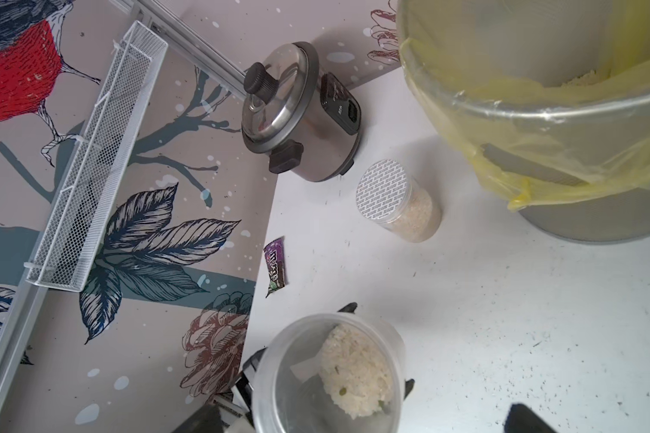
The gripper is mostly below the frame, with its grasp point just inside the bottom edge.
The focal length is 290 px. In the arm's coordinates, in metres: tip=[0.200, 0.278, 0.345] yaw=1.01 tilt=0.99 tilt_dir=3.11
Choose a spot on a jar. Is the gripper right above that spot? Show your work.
Jar: pixel (395, 202)
Where the gripper would land: (535, 382)
Gap right in the picture: about -0.107 m
Gap up in the picture: about 0.203 m
Picture right, in the arm's axes = (cos(yaw), sin(yaw)) = (cos(1.01), sin(1.01)) = (0.532, 0.847)
Picture up, in the arm's axes = (-sin(yaw), cos(yaw)) = (-0.847, 0.532)
Move = gap right * picture right + gap up * picture up = -0.107 * (0.532, 0.847) + 0.203 * (-0.847, 0.532) = (-0.229, 0.017) m
Target = tip + move = (0.200, 0.278) + (-0.229, 0.017) = (-0.029, 0.295) m
Length of the move = sqrt((-0.229)^2 + 0.017^2) = 0.230 m
Lined up (within 0.02 m)? 0.230 >= 0.02, so no
